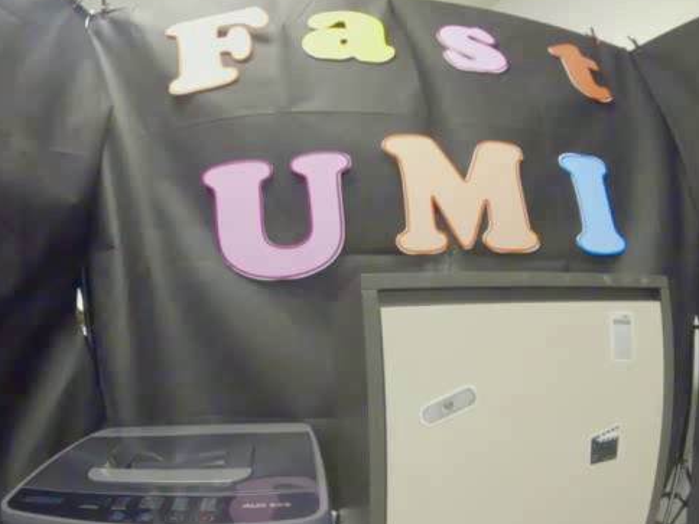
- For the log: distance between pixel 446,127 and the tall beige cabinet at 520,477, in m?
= 0.823
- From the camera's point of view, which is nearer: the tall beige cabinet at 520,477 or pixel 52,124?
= tall beige cabinet at 520,477
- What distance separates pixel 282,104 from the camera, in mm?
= 915
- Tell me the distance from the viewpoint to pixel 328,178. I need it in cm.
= 87.8
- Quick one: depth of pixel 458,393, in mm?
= 309
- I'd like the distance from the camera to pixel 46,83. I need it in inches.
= 27.5
